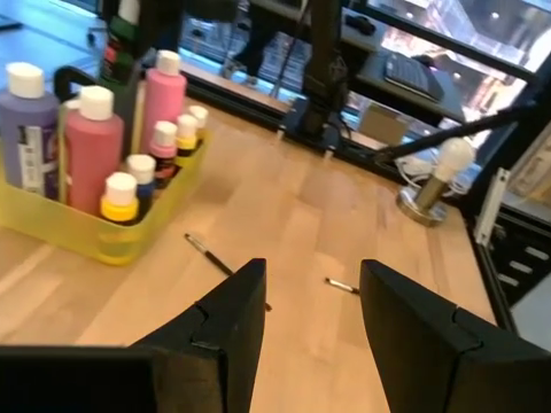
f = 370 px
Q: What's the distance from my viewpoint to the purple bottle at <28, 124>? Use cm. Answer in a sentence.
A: The range from the camera to the purple bottle at <28, 124> is 33.4 centimetres.
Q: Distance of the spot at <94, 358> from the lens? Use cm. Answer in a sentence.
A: The camera is separated from the spot at <94, 358> by 3.5 centimetres.
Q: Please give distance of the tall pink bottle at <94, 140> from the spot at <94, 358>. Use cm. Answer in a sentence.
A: As the crow flies, the tall pink bottle at <94, 140> to the spot at <94, 358> is 34.4 centimetres.
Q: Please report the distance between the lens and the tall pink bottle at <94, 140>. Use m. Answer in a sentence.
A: The estimated depth of the tall pink bottle at <94, 140> from the camera is 0.337 metres.
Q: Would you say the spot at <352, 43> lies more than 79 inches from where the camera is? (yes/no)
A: no
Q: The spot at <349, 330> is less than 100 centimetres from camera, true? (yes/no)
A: yes
